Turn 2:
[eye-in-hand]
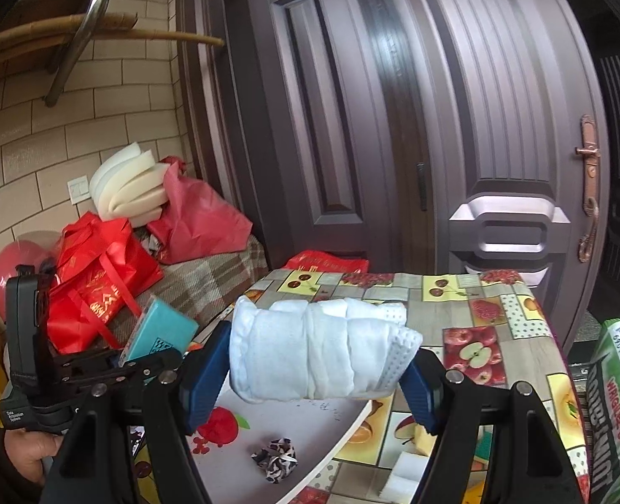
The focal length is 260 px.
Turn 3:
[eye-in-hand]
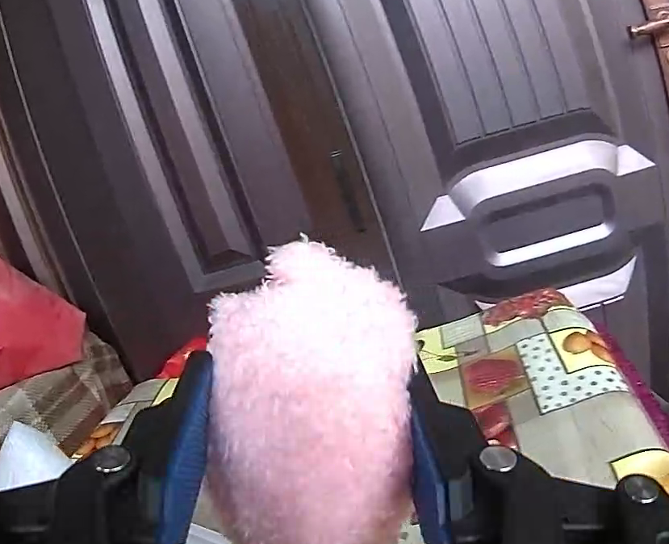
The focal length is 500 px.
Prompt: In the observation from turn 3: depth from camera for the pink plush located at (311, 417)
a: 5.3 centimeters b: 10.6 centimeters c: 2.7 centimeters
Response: b

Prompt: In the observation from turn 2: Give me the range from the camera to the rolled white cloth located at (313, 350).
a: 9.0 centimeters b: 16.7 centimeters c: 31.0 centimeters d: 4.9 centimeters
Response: a

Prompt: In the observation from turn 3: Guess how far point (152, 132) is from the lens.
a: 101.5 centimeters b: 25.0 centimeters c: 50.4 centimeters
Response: a

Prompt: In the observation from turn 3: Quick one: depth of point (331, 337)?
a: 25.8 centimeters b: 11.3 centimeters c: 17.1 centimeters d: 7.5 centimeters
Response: b

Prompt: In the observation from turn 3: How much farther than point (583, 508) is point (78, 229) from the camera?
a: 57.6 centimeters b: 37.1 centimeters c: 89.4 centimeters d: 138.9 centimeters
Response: c

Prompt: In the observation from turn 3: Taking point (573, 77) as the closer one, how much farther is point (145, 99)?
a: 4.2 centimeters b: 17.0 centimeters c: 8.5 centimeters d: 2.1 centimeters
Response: b

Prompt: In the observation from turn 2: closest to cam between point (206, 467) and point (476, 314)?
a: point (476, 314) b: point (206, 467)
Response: b

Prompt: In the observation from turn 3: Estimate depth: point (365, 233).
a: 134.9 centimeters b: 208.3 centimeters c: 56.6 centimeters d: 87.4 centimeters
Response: d

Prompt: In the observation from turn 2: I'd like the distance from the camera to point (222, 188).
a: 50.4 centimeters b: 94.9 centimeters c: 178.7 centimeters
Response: b

